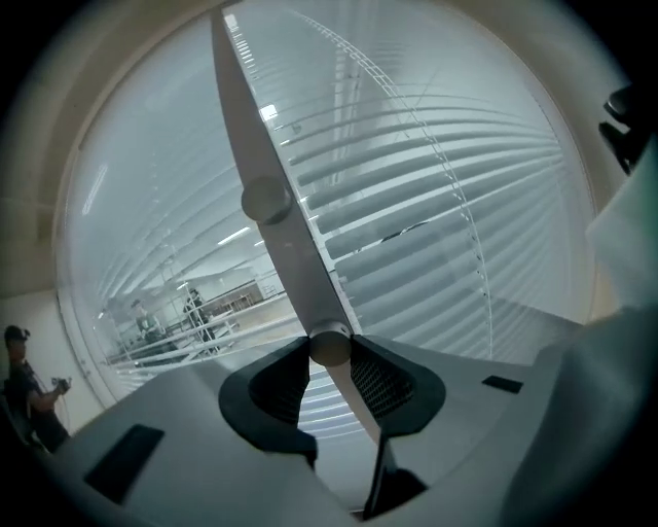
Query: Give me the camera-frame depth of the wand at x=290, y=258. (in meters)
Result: around 0.104 meters
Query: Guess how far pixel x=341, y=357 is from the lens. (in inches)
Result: around 3.5 inches
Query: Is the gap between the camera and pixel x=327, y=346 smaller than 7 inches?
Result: yes
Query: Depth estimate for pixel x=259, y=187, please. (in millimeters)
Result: around 85 millimeters
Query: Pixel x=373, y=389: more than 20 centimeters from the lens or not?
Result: no
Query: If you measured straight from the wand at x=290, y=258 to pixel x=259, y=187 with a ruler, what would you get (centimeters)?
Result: around 5.0 centimeters
